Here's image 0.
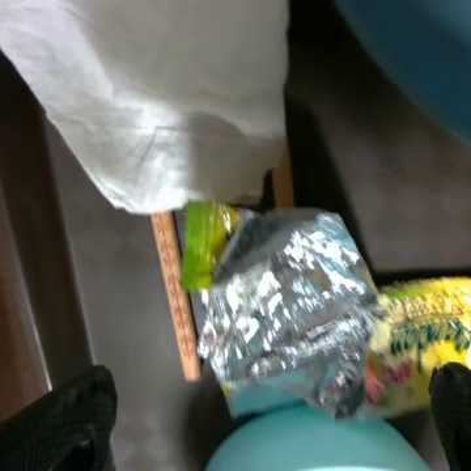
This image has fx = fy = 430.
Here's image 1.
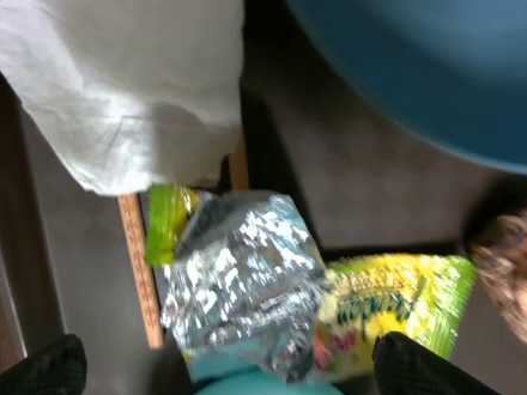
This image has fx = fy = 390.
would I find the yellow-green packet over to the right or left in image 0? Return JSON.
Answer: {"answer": "right"}
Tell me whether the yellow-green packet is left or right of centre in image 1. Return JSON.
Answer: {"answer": "right"}
